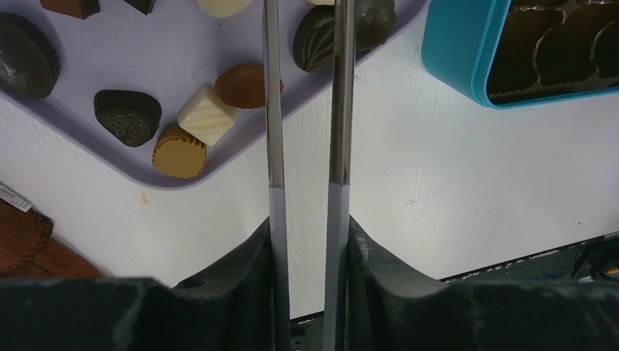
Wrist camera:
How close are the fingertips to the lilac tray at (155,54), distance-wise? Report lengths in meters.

0.118 m in a straight line.

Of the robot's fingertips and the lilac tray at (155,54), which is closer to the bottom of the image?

The robot's fingertips are nearer the bottom of the image than the lilac tray at (155,54).

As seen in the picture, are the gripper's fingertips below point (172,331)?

No.

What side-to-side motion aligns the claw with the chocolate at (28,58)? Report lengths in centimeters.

Maybe 12.3 cm to the left.

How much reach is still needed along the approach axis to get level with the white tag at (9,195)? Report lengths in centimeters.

Roughly 3.2 cm.

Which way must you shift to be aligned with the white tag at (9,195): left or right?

Left.

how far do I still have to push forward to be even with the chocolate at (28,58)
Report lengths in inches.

1.9 in in the pointing direction.

